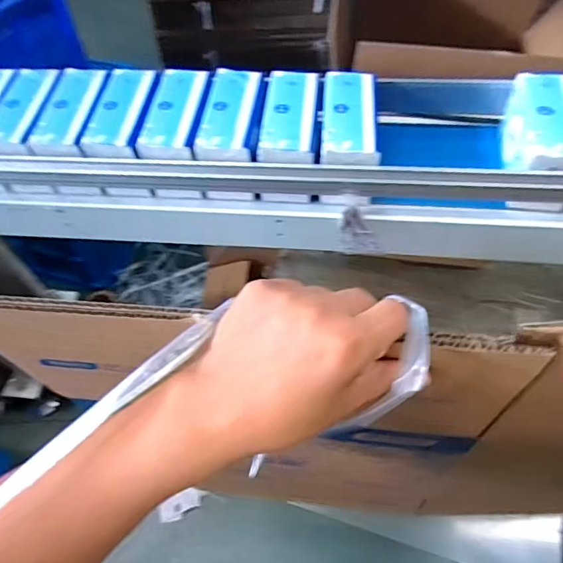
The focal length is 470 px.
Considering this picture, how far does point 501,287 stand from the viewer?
930 mm

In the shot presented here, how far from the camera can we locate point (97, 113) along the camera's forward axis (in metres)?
0.571

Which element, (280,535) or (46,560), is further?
(280,535)

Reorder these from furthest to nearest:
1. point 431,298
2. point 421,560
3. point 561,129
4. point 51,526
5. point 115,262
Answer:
point 115,262, point 421,560, point 431,298, point 561,129, point 51,526

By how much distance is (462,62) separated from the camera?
1.963 ft

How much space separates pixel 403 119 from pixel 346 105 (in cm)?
14.9

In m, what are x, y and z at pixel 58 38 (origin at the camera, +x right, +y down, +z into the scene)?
(-0.499, -0.543, 1.059)

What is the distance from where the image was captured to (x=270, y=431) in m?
0.218

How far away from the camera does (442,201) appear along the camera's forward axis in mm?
584

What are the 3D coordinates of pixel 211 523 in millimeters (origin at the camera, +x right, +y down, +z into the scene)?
(-177, 610, 1192)

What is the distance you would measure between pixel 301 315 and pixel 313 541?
1202mm

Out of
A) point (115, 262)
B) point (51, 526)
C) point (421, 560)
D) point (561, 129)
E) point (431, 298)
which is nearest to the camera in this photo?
point (51, 526)

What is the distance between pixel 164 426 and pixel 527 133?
50.7 cm

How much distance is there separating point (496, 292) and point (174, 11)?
1.161 metres

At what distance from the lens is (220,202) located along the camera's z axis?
60.2 cm

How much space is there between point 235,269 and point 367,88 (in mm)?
720

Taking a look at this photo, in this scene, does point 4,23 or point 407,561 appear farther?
point 407,561

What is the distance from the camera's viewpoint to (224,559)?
1195 mm

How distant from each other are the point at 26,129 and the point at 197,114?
0.209 m

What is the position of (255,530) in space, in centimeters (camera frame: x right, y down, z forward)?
(-6.6, 64.1, 121.6)

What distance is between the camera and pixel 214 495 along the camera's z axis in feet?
3.946

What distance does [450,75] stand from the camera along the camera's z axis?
0.606m

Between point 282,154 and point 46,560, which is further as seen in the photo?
point 282,154
